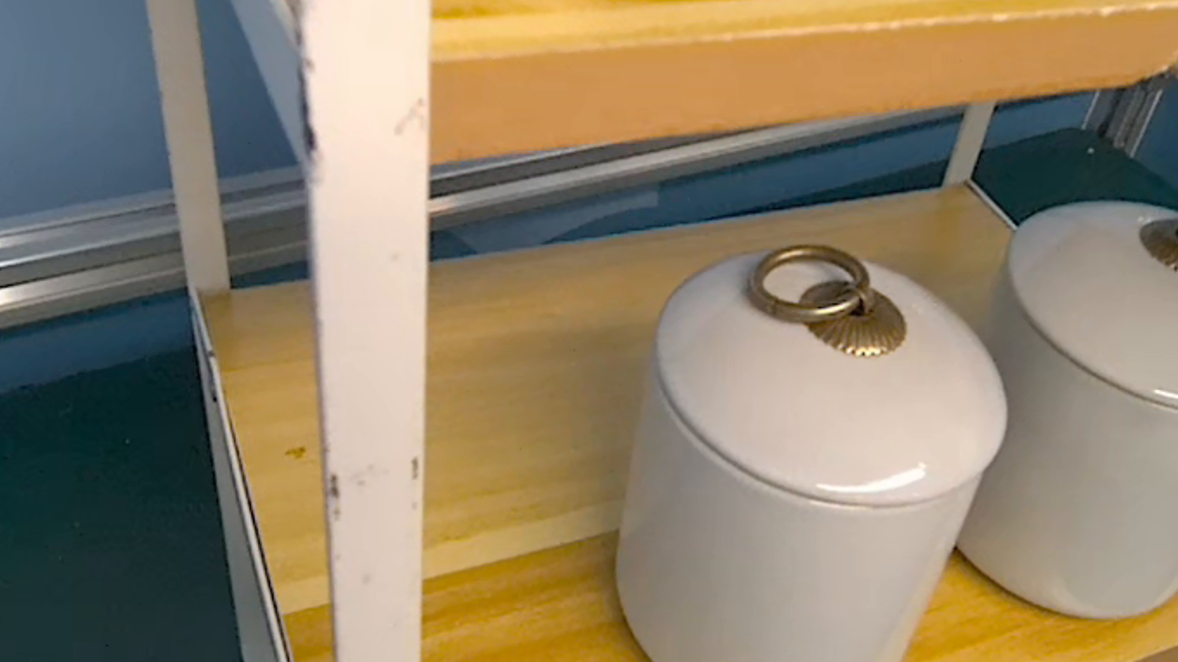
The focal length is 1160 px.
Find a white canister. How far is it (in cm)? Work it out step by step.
Location: (827, 399)
Edges: (639, 418), (950, 552)
Span in pixels = √((950 − 639)² + (552 − 418)²) = 339 px
Real span ≈ 6.7 cm
Distance = focal length × real span / span in pixels = 1160 × 6.7 / 339 = 22.9 cm
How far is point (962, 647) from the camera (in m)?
0.28
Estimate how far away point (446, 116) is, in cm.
11.3
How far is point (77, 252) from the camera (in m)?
0.46
